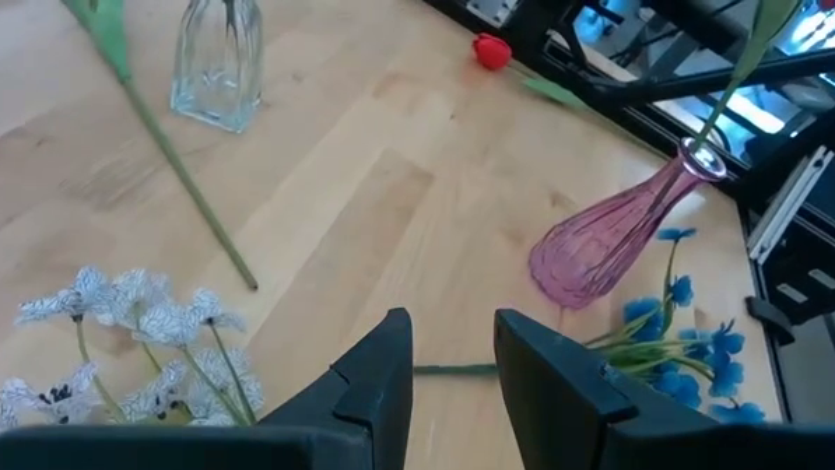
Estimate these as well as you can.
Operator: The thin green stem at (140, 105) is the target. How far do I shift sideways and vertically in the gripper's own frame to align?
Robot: left: 0.202 m and up: 0.047 m
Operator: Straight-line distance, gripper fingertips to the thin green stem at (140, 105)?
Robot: 0.316 m
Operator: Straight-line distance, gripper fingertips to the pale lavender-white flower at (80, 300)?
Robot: 0.150 m
